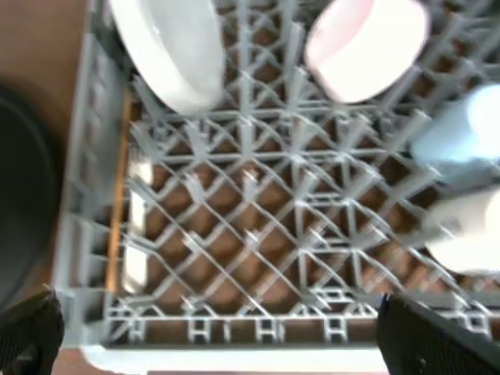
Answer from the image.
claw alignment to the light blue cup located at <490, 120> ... right by 226 millimetres / up by 5 millimetres
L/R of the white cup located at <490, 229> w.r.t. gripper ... right
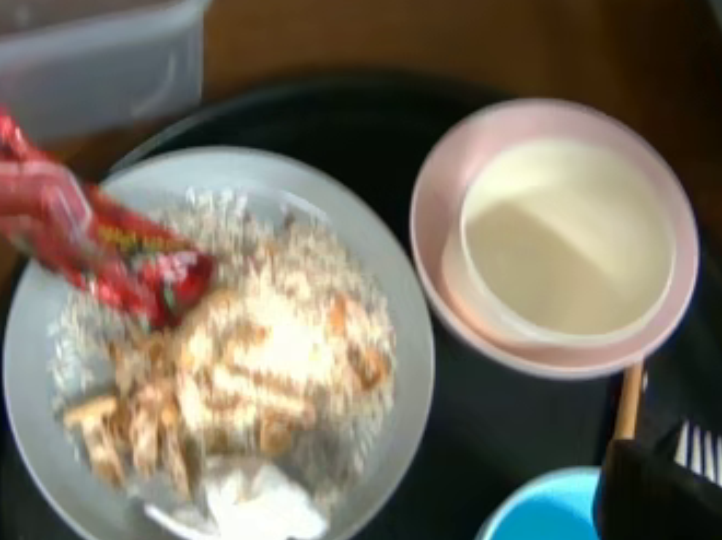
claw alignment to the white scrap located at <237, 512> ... left by 8 millimetres / down by 165 millimetres
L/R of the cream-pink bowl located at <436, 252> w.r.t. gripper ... right
